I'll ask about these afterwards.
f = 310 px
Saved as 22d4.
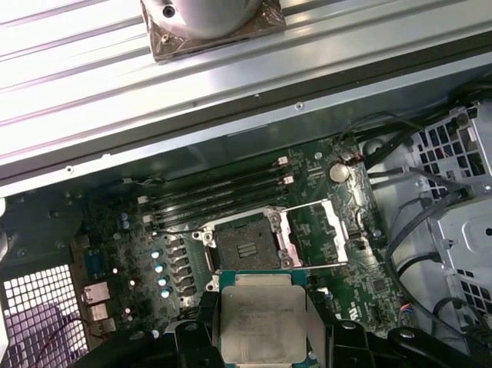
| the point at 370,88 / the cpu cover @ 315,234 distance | 0.177 metres. |
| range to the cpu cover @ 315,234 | 0.316 metres. |
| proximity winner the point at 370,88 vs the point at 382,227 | The point at 370,88. |
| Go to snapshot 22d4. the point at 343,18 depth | 0.351 metres. |
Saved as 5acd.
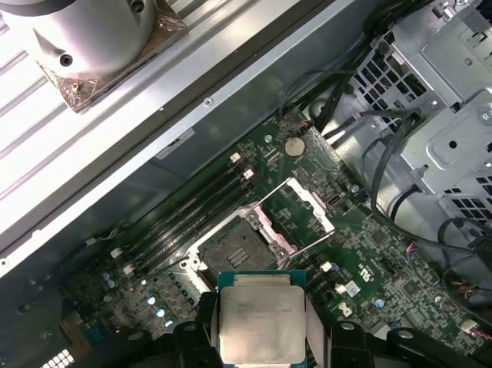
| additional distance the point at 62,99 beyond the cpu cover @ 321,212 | 0.073 metres. |
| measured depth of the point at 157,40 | 0.333 metres. |
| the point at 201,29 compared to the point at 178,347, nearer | The point at 178,347. |
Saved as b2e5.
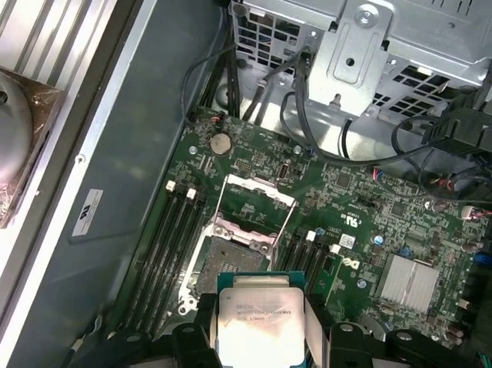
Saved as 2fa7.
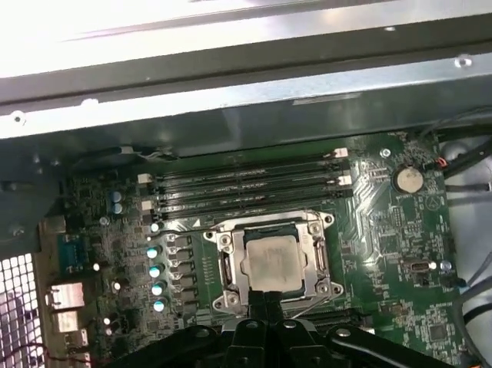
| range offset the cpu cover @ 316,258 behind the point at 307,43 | 0.142 metres. |
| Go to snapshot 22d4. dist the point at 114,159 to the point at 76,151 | 0.023 metres. |
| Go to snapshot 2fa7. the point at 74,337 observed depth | 0.224 metres. |
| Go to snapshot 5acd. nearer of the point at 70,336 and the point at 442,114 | The point at 442,114. |
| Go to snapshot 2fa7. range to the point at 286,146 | 0.239 metres. |
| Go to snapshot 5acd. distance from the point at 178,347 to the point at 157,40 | 0.326 metres. |
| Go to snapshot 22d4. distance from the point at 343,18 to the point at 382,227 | 0.242 metres. |
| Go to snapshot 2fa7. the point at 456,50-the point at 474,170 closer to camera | The point at 456,50. |
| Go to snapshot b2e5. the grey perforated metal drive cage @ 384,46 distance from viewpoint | 0.223 metres. |
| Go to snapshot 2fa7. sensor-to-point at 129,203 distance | 0.241 metres. |
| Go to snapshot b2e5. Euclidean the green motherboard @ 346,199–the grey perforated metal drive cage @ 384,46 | 0.135 metres. |
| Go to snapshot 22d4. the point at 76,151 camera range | 0.176 metres. |
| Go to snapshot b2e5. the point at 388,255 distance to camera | 0.284 metres. |
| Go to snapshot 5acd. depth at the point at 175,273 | 0.303 metres. |
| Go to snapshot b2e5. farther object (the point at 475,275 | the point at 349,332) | The point at 475,275. |
